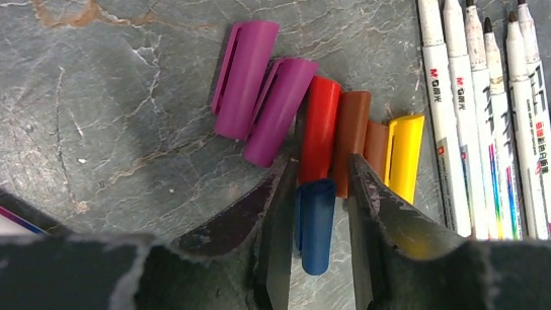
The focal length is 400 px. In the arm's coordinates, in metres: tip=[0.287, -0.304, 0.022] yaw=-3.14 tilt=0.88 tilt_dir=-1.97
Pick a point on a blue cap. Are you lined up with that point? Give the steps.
Blue cap: pixel (316, 226)
Spot straight below the gripper: (321, 162)
Offset right in the image ~ -0.002 m
Offset up in the image ~ -0.024 m
Image right, in the arm's axes = (cos(yaw), sin(yaw)) = (cos(-3.14), sin(-3.14)) = (-1.000, -0.002)
Image up, in the arm's axes = (-sin(yaw), cos(yaw)) = (0.002, -1.000)
Move = offset right * image right + offset up * image up = -0.002 * (-1.000, -0.002) + (-0.024) * (0.002, -1.000) = (0.002, 0.024) m
Goal = tip + move = (0.287, -0.304) + (0.002, 0.024) = (0.289, -0.280) m
Length of the move = sqrt(0.002**2 + 0.024**2) = 0.024 m
Lined up (within 0.02 m)? 0.024 >= 0.02, so no
